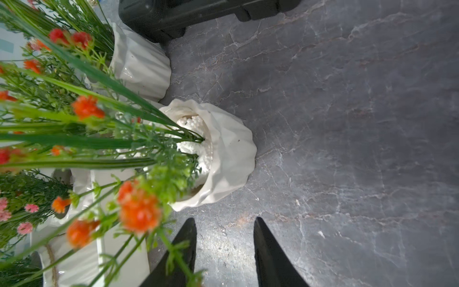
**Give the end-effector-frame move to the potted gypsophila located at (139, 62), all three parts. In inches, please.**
4.5 to the left, 3.1 up, 6.4 forward

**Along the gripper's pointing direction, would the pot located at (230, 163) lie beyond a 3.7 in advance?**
no

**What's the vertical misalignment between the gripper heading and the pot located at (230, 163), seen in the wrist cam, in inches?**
0.4 up

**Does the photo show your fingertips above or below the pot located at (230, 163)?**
below

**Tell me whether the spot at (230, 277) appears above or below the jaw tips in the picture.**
below

